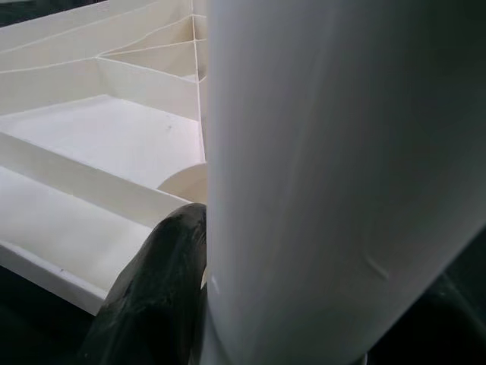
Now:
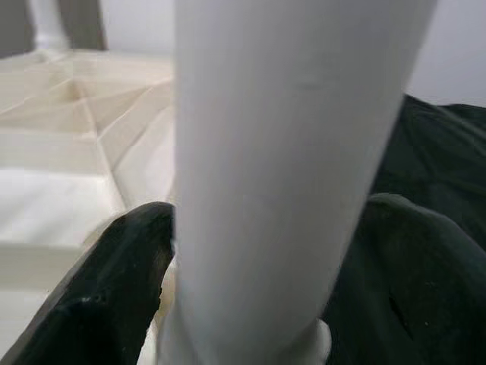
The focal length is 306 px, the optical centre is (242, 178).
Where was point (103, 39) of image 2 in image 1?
out of view
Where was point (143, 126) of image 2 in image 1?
hidden
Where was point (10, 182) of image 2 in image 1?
[117, 114]
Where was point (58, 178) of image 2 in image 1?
[156, 117]
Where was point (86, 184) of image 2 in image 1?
[178, 128]
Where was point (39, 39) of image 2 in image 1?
out of view
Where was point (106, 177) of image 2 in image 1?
[196, 125]
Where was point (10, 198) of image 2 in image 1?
[114, 128]
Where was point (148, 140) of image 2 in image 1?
hidden
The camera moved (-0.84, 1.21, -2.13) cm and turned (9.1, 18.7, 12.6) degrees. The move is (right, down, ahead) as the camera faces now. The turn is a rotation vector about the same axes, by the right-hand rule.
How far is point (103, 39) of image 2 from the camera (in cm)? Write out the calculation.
Same point in image 1: out of view, so can't triangulate
Depth by eye: about 53.7 cm
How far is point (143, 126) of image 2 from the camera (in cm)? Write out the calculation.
Same point in image 1: hidden, so can't triangulate
Depth by eye: about 32.6 cm
